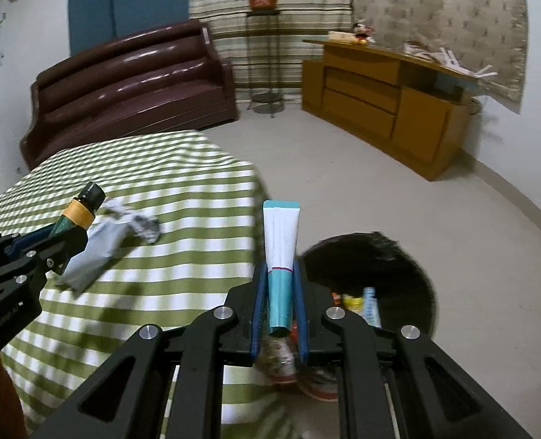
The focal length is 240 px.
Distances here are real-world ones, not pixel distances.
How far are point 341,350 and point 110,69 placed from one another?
2314 millimetres

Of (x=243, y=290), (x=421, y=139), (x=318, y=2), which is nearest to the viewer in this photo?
(x=243, y=290)

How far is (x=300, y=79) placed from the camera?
6.168ft

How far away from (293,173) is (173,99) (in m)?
1.041

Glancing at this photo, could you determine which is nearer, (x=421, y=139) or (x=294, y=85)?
(x=421, y=139)

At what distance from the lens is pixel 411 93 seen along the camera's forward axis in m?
0.992

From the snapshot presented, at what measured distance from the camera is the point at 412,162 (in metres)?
1.209

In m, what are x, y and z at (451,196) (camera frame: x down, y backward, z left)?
(-0.119, -1.069, -1.005)

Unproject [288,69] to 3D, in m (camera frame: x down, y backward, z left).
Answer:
(-1.312, -1.822, -0.143)

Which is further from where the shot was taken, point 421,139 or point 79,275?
point 421,139

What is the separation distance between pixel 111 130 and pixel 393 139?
182.3 cm

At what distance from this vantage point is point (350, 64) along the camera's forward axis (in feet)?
4.011

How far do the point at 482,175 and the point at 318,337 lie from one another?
5.972 feet

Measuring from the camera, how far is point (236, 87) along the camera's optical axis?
6.256 ft

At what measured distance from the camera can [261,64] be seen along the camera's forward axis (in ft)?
5.766

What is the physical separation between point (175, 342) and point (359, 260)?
0.315 metres

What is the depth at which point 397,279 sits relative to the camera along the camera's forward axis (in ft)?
1.016

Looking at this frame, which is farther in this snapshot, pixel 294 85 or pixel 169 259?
pixel 294 85

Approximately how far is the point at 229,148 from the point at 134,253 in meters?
1.402

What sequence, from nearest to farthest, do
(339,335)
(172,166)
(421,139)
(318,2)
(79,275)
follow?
1. (339,335)
2. (79,275)
3. (172,166)
4. (421,139)
5. (318,2)

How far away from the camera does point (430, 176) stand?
1.134 m

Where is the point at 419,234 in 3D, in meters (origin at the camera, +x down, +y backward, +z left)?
(0.074, -0.910, -0.643)

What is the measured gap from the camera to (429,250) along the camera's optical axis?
849mm
